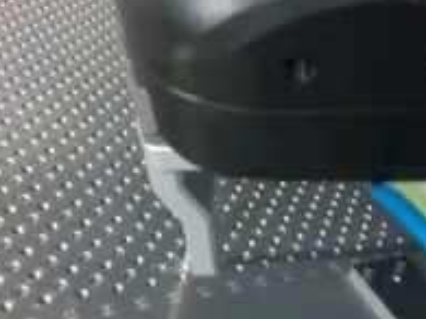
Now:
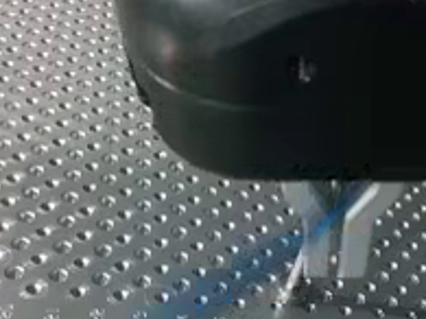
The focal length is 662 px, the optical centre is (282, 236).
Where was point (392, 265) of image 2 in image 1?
[261, 221]
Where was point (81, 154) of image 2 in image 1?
out of view
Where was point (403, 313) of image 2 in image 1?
[282, 258]
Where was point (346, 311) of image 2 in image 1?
[238, 268]
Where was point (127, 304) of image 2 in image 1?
[55, 306]
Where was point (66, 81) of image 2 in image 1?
out of view
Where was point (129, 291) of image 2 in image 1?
[52, 295]
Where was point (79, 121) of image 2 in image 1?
out of view
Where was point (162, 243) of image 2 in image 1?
[63, 248]
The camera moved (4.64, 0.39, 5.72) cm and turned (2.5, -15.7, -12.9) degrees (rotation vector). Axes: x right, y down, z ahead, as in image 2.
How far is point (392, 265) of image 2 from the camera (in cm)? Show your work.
Same point in image 1: (261, 221)
Lens distortion: small
Without the rotation = (261, 221) rotated by (-2.5, 15.7, 12.9) degrees = (445, 266)
Parallax in x = 445 - 392 = 53 px
Pixels from centre = 445 - 282 = 163 px
Depth = (focal length · move right - pixels from centre · move ahead) / parallax = (662 · 4.64 - 163 · 5.72) / 53 = (3071.68 - 932.36) / 53 = 2139.32 / 53 = 40.4 cm
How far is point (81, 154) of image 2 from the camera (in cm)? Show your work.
Same point in image 1: out of view, so can't triangulate
Estimated depth ≈ 40.0 cm
